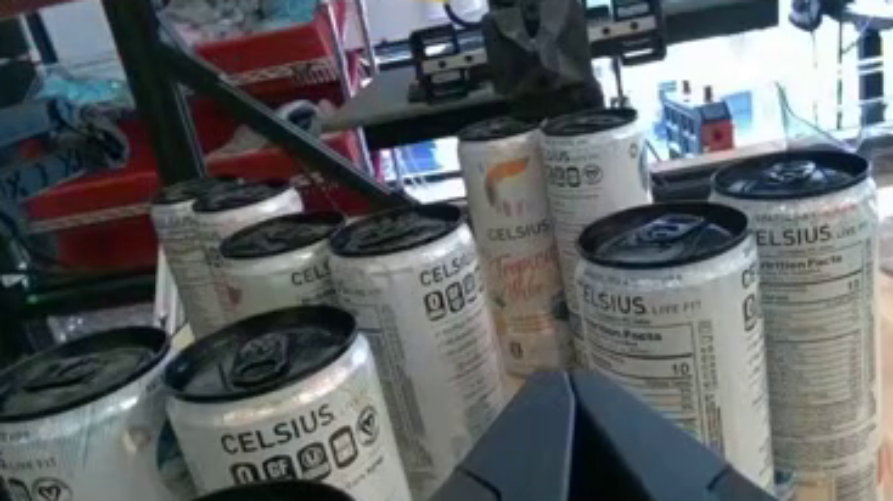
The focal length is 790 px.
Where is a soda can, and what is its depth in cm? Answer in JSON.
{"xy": [500, 142], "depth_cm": 36.5}
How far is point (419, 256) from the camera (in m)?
0.292
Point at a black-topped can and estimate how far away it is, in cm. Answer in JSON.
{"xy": [667, 254], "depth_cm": 23.6}
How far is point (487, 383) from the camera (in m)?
0.317
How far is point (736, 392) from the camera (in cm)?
24.7
